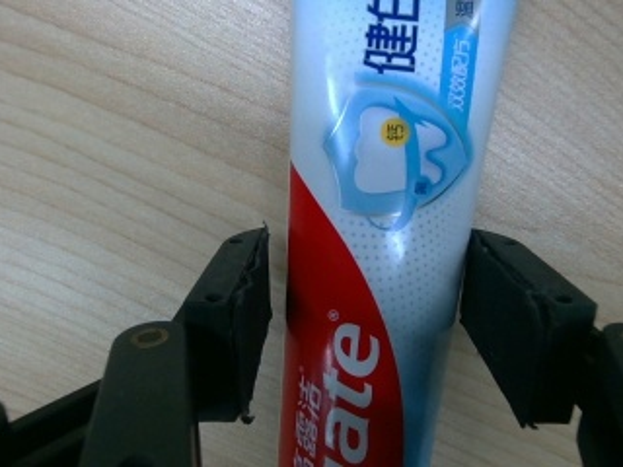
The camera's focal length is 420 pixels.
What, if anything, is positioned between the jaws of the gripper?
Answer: A tube of toothpaste is positioned between the gripper's jaws.
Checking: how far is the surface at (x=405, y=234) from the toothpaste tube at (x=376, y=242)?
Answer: 0.6 cm.
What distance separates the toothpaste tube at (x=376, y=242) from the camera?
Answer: 8.6 cm.
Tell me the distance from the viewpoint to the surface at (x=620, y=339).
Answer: 6.2 cm.
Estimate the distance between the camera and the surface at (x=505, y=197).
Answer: 10.7 cm.
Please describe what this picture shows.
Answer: The picture shows a red, white and blue Colgate toothpaste tube lying on a light wood-grain surface between the black jaws of a gripper.
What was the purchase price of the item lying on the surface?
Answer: The photo cannot show its price.
